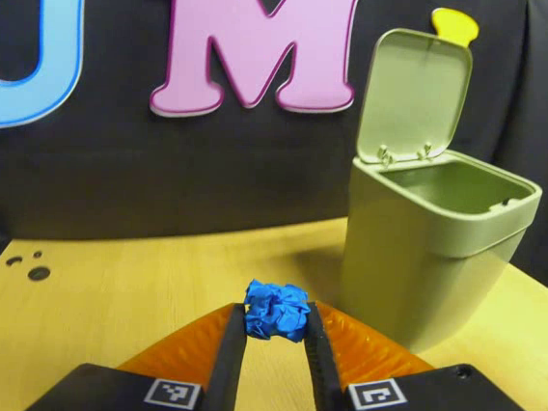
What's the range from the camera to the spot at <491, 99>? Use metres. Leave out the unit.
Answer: 0.581
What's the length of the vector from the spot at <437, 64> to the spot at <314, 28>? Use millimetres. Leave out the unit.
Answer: 194
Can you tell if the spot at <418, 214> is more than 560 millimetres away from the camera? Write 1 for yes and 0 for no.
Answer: 0
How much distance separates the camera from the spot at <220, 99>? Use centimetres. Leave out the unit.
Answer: 42.6
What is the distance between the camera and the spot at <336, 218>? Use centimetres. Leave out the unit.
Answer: 70.8
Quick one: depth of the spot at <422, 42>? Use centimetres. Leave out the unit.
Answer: 29.9
